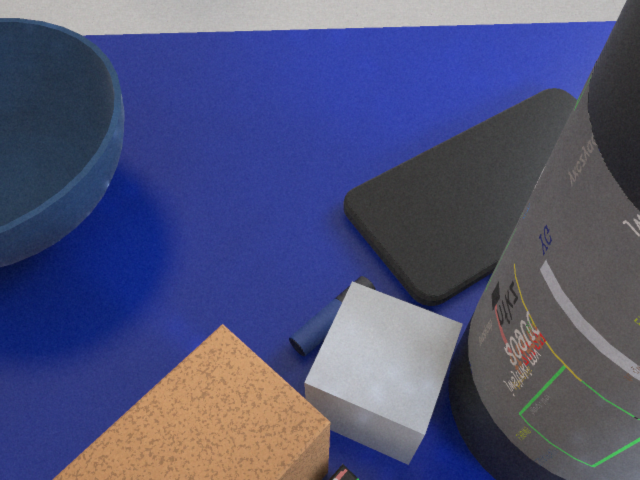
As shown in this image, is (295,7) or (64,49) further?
(295,7)

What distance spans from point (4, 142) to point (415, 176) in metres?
0.218

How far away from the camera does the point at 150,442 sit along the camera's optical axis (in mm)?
166

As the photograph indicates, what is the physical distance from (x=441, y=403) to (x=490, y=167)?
125mm

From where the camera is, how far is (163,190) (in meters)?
0.303

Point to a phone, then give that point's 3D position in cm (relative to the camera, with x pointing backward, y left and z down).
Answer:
(459, 198), at (-29.0, -6.9, -2.0)

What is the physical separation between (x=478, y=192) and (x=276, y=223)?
0.101m

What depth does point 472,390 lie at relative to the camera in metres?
0.210

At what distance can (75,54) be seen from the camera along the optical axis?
11.45 inches

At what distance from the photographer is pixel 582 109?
4.82 inches

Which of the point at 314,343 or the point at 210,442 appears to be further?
the point at 314,343

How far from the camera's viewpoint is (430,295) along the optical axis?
0.261 metres

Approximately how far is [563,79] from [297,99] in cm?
15.8

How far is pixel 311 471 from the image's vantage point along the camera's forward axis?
0.642ft

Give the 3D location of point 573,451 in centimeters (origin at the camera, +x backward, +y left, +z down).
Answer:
(-17.0, -7.3, 6.1)

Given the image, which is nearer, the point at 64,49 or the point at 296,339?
the point at 296,339

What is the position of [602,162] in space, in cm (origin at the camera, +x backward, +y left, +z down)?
(-11.1, -5.4, -1.5)

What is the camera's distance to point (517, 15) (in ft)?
4.443
